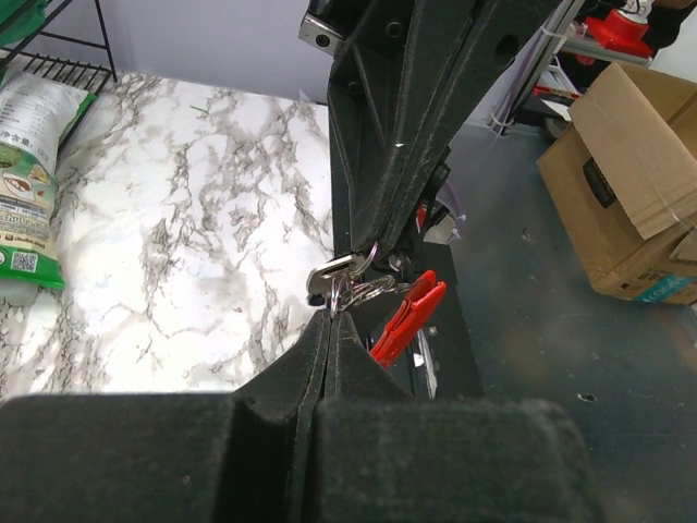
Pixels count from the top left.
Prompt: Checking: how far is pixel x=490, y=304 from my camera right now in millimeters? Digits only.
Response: 548

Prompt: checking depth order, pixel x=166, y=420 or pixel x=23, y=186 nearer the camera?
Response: pixel x=166, y=420

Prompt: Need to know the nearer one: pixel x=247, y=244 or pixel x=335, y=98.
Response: pixel x=335, y=98

